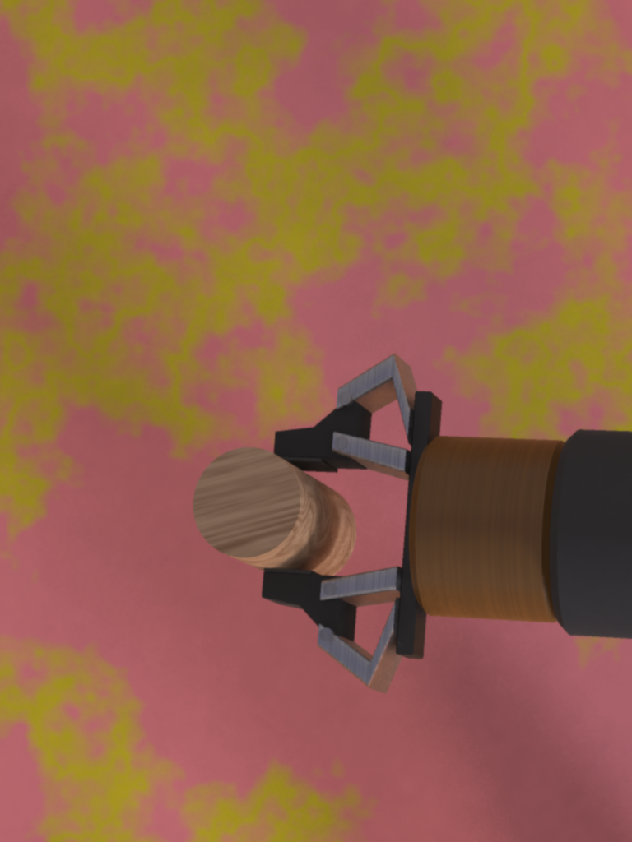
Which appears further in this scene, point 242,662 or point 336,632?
point 242,662

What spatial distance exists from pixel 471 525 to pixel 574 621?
0.148ft

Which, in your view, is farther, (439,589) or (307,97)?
(307,97)

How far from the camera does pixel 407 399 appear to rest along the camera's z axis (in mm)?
858

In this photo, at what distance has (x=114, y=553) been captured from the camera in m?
1.135

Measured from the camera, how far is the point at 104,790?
1.131m

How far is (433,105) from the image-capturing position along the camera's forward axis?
1.139m

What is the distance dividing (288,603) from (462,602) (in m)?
0.059

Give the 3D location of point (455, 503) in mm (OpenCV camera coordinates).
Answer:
(45, 27, 830)

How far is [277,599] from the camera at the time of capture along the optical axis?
859mm

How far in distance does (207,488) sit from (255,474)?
0.055ft

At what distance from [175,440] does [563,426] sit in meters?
0.170

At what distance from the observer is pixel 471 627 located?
1.130 m

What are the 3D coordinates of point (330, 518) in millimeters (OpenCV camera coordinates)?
(5, 33, 872)

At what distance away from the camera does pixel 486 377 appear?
1.134 metres

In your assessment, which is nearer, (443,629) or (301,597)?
(301,597)

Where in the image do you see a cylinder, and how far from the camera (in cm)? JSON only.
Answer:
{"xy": [272, 514], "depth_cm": 83.7}

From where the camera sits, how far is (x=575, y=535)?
81.5cm
